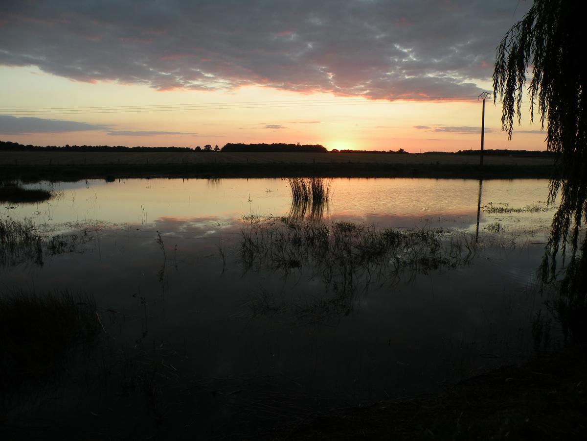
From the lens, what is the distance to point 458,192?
27.9 meters

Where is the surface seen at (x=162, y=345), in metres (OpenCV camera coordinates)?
(-2.14, 2.04, 6.12)

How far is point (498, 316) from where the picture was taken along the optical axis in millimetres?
7090

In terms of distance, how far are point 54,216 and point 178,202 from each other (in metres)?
6.60

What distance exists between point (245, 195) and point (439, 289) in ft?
62.0

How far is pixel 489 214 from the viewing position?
61.2 feet

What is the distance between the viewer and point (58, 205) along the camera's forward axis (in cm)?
2081

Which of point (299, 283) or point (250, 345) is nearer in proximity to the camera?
point (250, 345)

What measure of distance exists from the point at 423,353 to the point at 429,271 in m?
4.27

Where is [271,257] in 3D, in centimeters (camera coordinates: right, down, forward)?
(-65, 109, 1091)

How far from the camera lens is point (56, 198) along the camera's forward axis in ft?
76.1

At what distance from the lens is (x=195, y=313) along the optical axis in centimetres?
729

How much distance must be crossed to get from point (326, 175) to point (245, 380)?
131ft

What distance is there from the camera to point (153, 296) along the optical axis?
26.7 ft

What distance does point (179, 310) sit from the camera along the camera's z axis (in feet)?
24.4

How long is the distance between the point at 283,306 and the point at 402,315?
92.0 inches

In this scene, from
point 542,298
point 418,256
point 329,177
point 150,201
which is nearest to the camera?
point 542,298

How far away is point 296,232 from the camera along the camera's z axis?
1349 centimetres

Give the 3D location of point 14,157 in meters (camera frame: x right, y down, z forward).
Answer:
(-42.33, -9.63, 56.81)

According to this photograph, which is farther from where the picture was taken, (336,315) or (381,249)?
(381,249)

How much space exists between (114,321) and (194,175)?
37.8 m

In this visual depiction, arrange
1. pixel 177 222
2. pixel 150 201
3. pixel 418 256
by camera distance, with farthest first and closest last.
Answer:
pixel 150 201 → pixel 177 222 → pixel 418 256

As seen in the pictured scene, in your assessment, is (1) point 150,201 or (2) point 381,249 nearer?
(2) point 381,249
